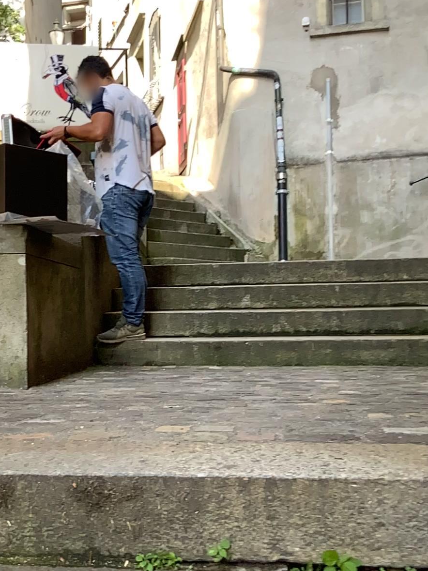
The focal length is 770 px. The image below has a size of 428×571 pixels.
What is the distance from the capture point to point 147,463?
4.92 feet

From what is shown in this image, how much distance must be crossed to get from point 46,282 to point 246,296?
1807 mm

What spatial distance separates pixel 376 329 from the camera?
169 inches

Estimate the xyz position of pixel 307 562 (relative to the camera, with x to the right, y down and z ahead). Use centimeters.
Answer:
(17, 50, 142)

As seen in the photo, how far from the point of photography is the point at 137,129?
444 centimetres

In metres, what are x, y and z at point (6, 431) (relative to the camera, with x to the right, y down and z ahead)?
(-0.52, 0.37, 1.92)

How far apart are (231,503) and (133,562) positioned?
22cm

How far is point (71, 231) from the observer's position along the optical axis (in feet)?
10.6

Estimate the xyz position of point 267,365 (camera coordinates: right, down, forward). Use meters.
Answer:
(0.27, 0.40, 3.88)

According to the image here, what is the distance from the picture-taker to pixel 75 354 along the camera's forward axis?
3802 millimetres

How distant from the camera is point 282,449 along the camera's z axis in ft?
5.29

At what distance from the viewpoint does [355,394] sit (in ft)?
8.40

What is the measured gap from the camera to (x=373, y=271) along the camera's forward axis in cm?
495

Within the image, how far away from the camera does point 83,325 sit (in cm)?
401
